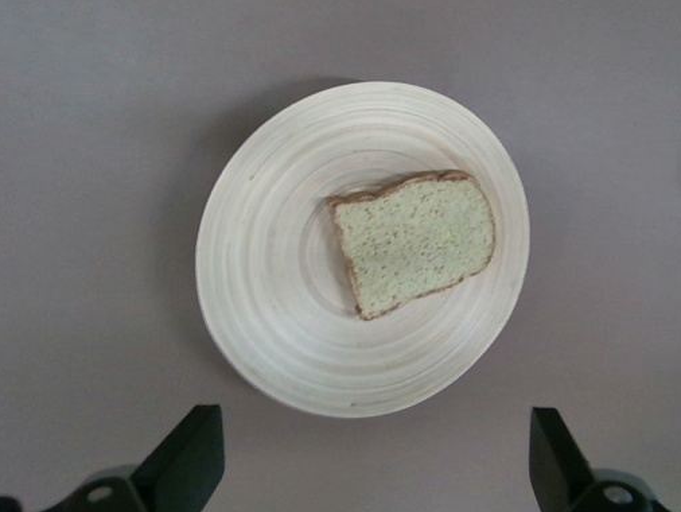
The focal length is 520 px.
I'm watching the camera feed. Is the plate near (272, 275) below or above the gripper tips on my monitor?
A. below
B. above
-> B.
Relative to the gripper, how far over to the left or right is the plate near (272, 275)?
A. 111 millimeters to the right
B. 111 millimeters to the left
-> B.
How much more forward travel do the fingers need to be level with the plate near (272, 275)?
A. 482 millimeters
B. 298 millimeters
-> B.
